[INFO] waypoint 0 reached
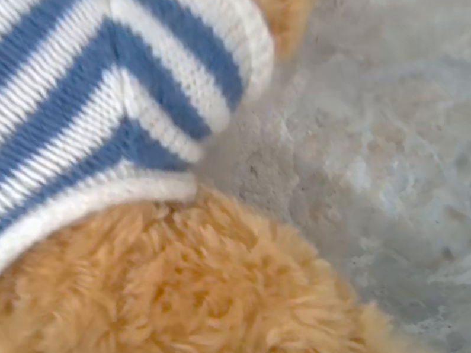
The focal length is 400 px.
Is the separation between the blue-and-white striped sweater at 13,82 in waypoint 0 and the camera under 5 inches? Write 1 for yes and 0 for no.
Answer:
1
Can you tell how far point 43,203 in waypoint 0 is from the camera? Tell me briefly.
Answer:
Roughly 3.4 inches from the viewpoint.
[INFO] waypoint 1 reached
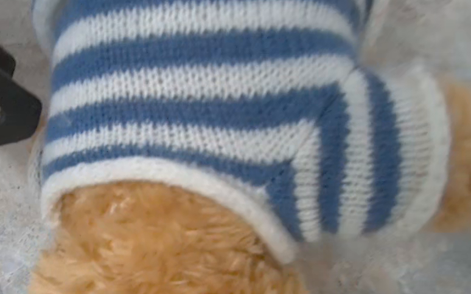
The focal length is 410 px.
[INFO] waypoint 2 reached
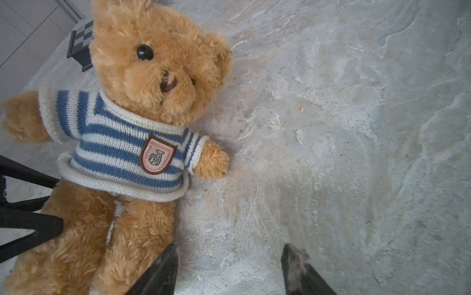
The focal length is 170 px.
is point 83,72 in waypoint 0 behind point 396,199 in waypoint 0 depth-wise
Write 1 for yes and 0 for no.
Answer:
0
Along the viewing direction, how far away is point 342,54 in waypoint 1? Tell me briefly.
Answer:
Estimated at 5.4 inches.
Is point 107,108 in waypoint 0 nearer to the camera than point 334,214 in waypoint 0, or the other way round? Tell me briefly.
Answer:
Point 107,108 in waypoint 0.
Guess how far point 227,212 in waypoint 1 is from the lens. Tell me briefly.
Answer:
Approximately 4.8 inches.
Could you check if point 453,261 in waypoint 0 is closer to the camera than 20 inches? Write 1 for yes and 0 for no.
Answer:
1
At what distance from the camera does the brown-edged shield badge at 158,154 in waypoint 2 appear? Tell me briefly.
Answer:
The depth is 6.9 inches.
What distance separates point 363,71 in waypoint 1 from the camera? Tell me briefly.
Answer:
I'd say 5.5 inches.
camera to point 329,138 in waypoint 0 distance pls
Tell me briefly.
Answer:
The depth is 8.9 inches.
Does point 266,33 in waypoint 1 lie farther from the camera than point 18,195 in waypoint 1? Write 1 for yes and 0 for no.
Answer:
0
